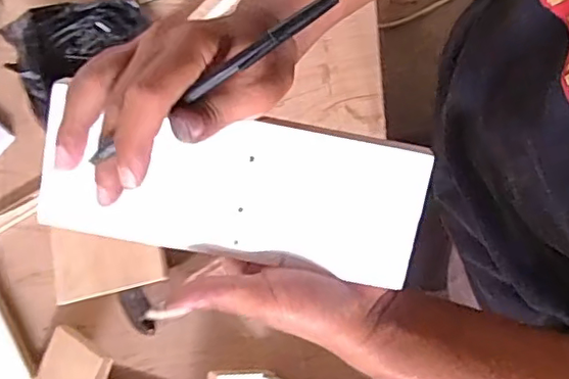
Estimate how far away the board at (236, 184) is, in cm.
35.6
